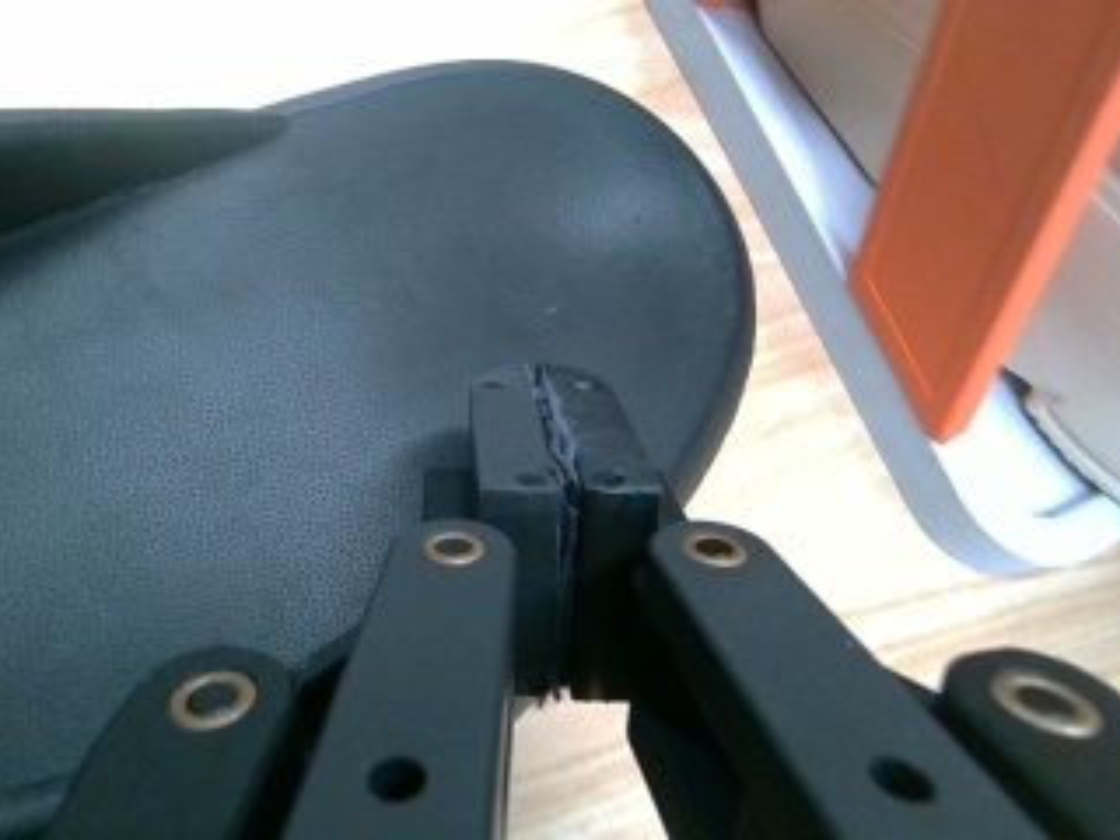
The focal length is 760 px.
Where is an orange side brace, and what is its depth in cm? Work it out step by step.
Position in the image: (1037, 64)
Endpoints: (896, 137), (1073, 227)
Size in pixels = √((1073 - 896)² + (227 - 137)²) = 199 px
Physical size ≈ 3.2 cm
Depth = focal length · physical size / size in pixels = 760 · 3.2 / 199 = 12.2 cm
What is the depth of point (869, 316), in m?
0.151
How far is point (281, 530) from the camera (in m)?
0.103
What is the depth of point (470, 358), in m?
0.129
